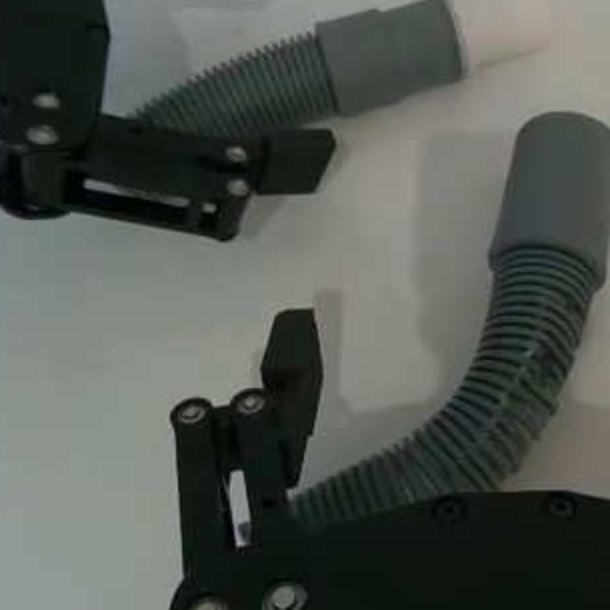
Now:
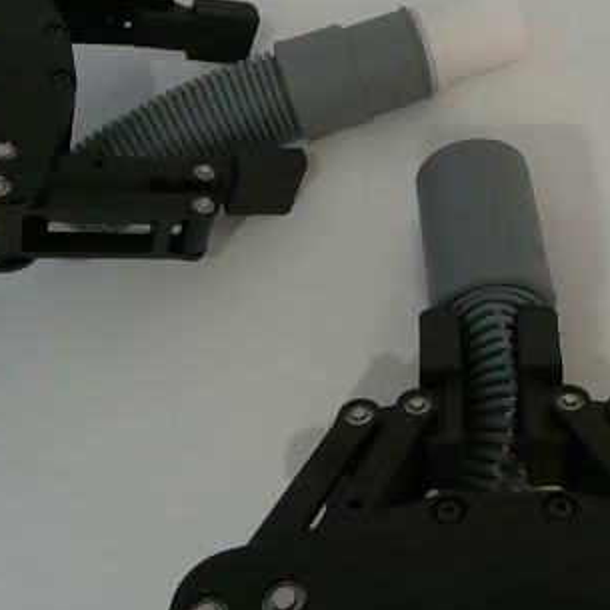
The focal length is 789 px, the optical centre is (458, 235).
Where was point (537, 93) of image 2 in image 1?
[556, 81]
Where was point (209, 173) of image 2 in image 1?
[241, 154]
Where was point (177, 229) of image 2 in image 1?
[210, 207]
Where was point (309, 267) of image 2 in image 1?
[337, 244]
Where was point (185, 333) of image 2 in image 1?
[218, 305]
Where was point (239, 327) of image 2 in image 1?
[270, 300]
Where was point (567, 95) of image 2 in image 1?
[585, 83]
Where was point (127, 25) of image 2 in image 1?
moved
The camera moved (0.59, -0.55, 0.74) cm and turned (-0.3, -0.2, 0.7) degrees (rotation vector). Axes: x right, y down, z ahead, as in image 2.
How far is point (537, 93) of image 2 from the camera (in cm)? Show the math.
Same point in image 1: (556, 81)
Lens distortion: small
Without the rotation = (556, 81) rotated by (0.3, 0.2, -0.7) degrees = (557, 75)
Parallax in x = 557 - 537 = 20 px
Pixels from centre = 557 - 458 = 99 px
Depth = (focal length × move right - pixels from centre × move ahead) / parallax = (789 × 0.59 - 99 × 0.74) / 20 = (465.51 - 73.26) / 20 = 392.25 / 20 = 19.6 cm
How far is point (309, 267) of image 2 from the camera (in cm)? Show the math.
Same point in image 1: (337, 244)
Lens distortion: small
Without the rotation = (337, 244) rotated by (0.3, 0.2, -0.7) degrees = (340, 241)
Parallax in x = 340 - 309 = 31 px
Pixels from centre = 340 - 458 = -118 px
Depth = (focal length × move right - pixels from centre × move ahead) / parallax = (789 × 0.59 - (-118) × 0.74) / 31 = (465.51 - (-87.32)) / 31 = 552.83 / 31 = 17.8 cm
